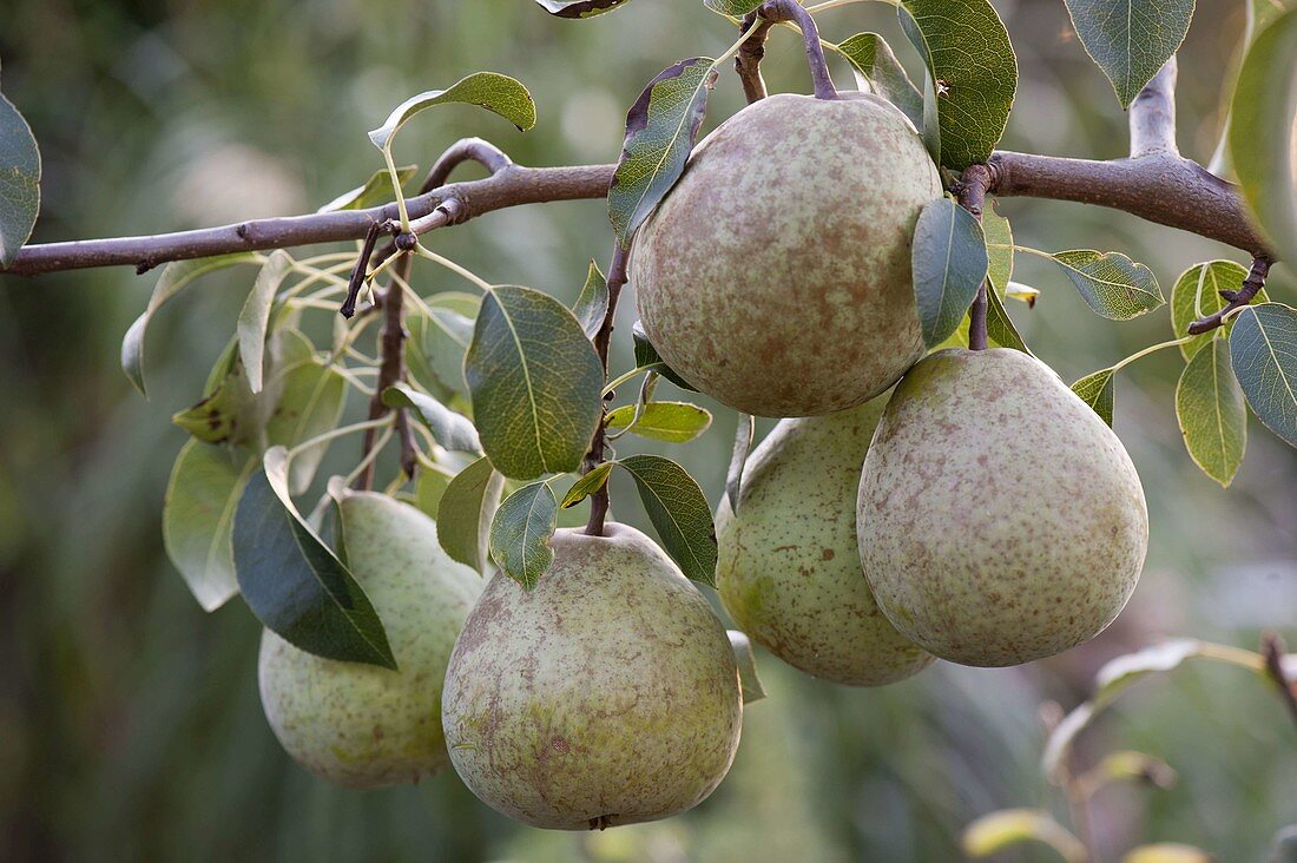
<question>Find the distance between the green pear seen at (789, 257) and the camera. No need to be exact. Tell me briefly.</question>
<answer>That's 41 centimeters.</answer>
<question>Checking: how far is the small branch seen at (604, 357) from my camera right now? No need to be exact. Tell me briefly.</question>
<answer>Roughly 46 centimeters.</answer>
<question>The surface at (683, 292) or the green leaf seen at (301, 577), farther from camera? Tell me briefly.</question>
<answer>I think the green leaf seen at (301, 577).</answer>
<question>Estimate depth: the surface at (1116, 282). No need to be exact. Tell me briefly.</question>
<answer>The camera is 48 centimeters from the surface at (1116, 282).</answer>
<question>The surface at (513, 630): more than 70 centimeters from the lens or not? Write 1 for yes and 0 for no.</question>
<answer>0</answer>
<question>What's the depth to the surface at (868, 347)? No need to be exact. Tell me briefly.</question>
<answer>Maybe 42 centimeters.</answer>
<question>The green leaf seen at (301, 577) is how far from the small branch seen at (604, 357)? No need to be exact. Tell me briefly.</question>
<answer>I get 11 centimeters.</answer>
